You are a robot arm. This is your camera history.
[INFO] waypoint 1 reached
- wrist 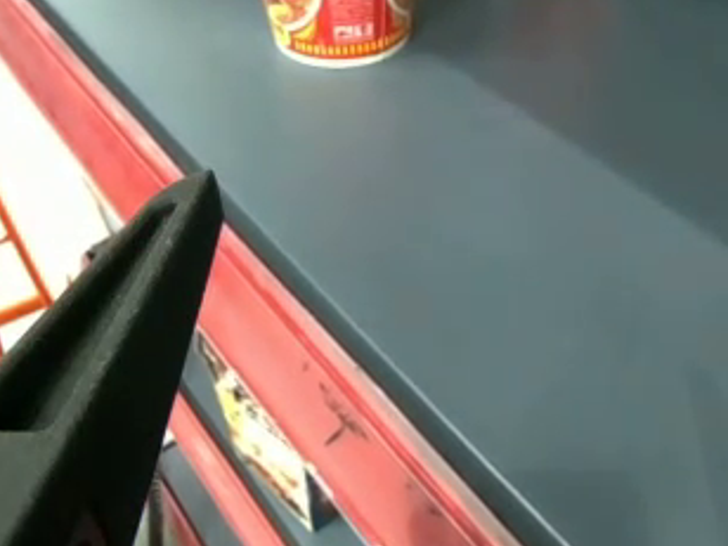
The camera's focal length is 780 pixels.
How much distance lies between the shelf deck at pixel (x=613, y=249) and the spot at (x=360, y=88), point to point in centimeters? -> ~15.5 cm
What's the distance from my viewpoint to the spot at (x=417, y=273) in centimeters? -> 29.0 cm.
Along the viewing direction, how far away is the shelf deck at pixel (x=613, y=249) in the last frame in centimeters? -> Estimated at 28.8 cm.
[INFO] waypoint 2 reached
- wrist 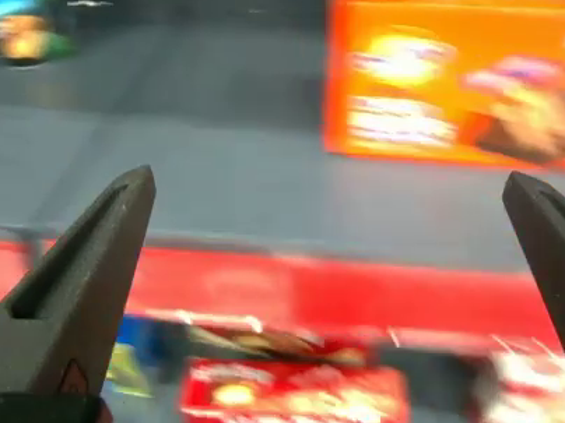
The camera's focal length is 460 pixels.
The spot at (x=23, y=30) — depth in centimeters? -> Approximately 38.9 cm.
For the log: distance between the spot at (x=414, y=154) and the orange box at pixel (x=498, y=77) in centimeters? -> It comes to 6.9 cm.
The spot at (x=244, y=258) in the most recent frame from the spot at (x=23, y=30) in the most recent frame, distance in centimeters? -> My estimate is 30.1 cm.
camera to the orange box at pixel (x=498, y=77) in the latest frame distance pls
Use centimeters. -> About 25.3 cm.
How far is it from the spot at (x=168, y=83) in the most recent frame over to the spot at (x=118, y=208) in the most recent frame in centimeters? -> I get 31.6 cm.
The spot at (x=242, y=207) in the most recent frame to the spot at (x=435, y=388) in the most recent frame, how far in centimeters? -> Close to 45.9 cm.
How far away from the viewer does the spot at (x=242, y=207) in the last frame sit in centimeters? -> The spot at (x=242, y=207) in the last frame sits about 27.7 cm away.
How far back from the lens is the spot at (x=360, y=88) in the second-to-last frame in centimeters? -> It's about 37.7 cm away.
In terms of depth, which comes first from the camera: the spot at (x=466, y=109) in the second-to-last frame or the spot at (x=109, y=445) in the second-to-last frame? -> That would be the spot at (x=109, y=445) in the second-to-last frame.
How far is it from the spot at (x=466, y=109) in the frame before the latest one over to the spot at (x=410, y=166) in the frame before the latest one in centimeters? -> I'd say 5.0 cm.
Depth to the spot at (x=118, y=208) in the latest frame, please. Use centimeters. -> About 10.4 cm from the camera.
